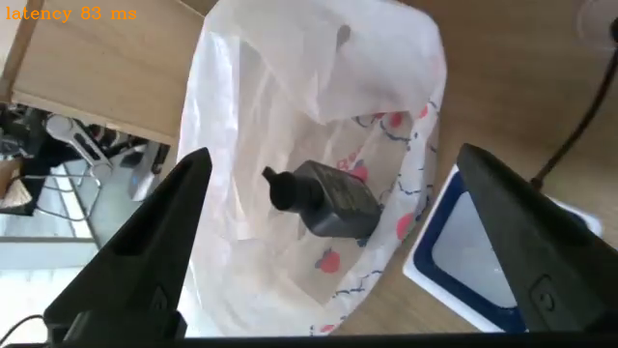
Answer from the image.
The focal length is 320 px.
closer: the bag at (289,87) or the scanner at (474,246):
the scanner
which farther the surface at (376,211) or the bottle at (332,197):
the surface at (376,211)
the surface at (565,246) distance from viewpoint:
7.6 centimeters
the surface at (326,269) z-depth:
35.8 centimeters
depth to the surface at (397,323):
29.4 centimeters
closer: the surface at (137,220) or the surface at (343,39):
the surface at (137,220)
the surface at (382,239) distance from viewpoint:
26.1 centimeters
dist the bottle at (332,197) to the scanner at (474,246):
11.5 centimeters
